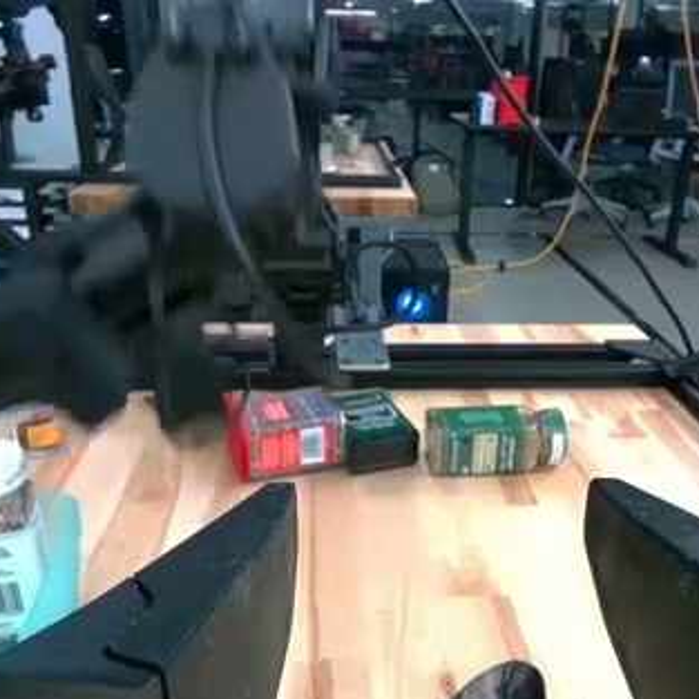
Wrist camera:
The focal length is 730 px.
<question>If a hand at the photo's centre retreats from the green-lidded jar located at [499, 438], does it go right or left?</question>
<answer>left</answer>
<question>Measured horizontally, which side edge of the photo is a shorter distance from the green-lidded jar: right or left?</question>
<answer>right</answer>
